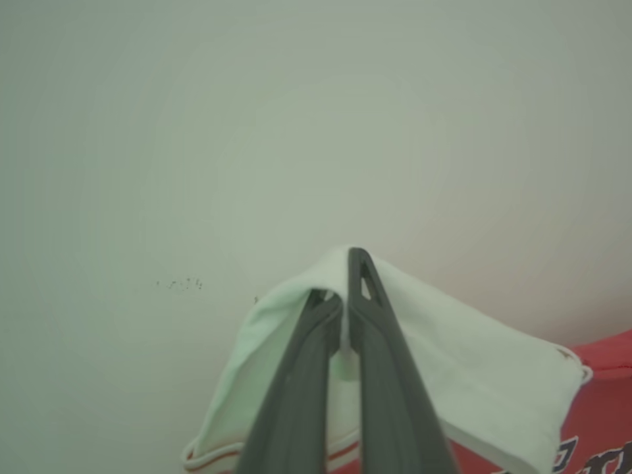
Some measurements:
lens-to-point at (36, 56) distance = 128 mm.
lens-to-point at (433, 26) distance = 171 mm.
lens-to-point at (221, 246) distance = 160 mm.
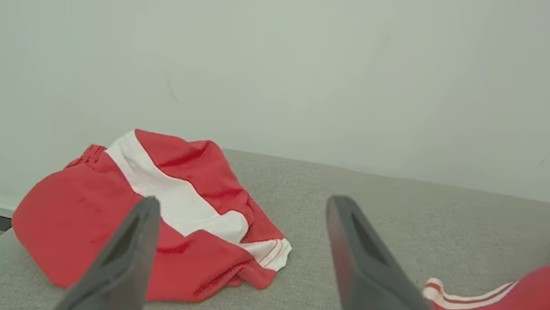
lens-to-point at (163, 137) distance = 352 mm.
lens-to-point at (460, 57) distance = 604 mm.
lens-to-point at (69, 246) distance = 284 mm.
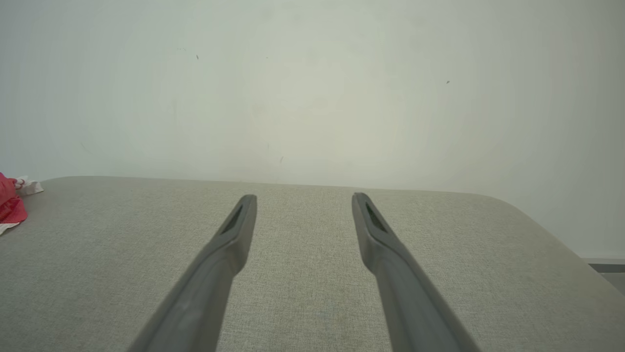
lens-to-point at (175, 46) distance = 537 mm.
lens-to-point at (255, 270) distance = 278 mm.
lens-to-point at (214, 176) distance = 671 mm.
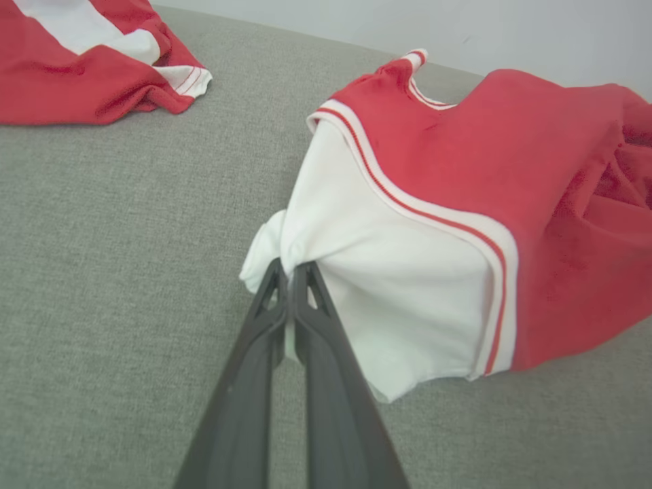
lens-to-point at (118, 304) distance = 135 mm.
lens-to-point at (553, 270) distance = 166 mm.
lens-to-point at (11, 176) distance = 154 mm.
